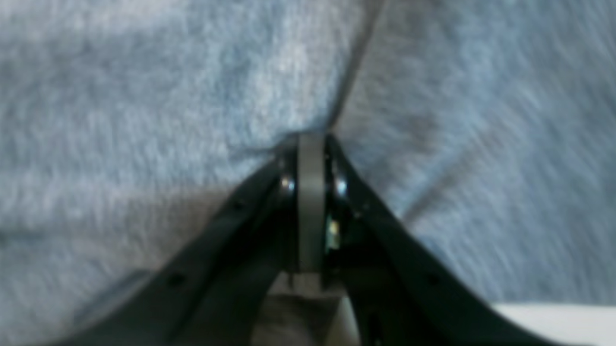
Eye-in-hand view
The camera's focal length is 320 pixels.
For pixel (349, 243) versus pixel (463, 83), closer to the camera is pixel (349, 243).
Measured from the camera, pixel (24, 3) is 0.139 meters away.
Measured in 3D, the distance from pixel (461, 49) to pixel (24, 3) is 0.183 meters.
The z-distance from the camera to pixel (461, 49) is 0.116 meters.
